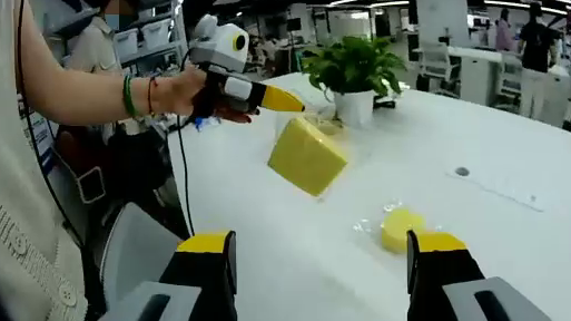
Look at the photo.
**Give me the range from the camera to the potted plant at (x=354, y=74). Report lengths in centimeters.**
71.8

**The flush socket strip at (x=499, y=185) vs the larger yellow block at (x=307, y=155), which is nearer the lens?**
larger yellow block

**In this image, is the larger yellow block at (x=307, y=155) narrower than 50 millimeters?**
No.

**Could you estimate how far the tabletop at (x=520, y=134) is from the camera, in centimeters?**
64.0

